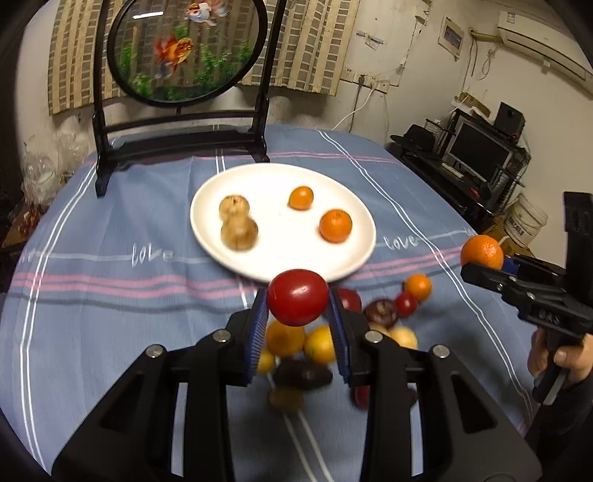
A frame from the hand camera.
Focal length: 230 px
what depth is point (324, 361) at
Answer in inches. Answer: 6.9 in
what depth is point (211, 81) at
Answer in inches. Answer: 13.2 in
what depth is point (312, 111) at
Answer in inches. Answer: 42.2 in
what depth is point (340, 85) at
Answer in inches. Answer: 39.6 in
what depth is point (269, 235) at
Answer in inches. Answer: 11.9 in
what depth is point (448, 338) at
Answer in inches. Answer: 8.9 in
